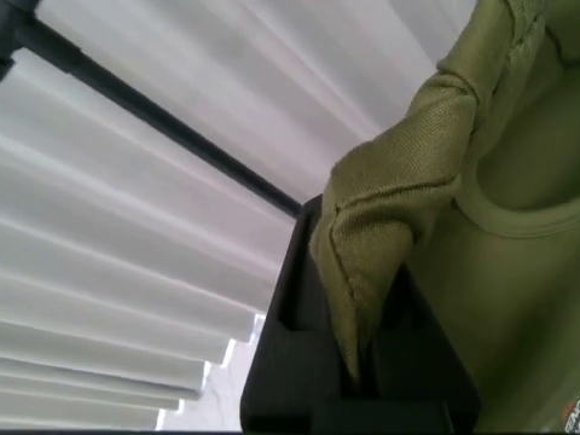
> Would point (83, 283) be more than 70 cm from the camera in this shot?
yes
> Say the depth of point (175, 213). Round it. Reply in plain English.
The camera depth at point (175, 213) is 123 cm.
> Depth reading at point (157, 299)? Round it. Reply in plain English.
Point (157, 299) is at a depth of 140 cm.
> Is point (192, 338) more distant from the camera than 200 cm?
no
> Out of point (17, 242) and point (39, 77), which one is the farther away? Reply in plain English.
Of point (17, 242) and point (39, 77), the more remote from the camera is point (17, 242).
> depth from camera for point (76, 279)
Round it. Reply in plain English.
In camera coordinates, point (76, 279) has a depth of 124 cm.
